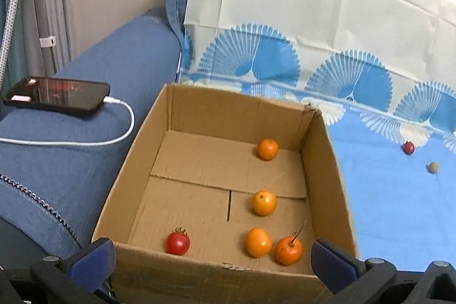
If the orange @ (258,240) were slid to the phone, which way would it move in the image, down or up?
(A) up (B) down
(A)
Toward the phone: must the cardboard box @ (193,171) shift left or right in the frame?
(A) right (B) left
(B)
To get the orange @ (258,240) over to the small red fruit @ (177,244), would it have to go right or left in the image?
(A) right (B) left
(B)
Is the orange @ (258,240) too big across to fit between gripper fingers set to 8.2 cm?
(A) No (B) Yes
(A)
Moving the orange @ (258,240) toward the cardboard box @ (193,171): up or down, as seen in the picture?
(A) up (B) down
(A)
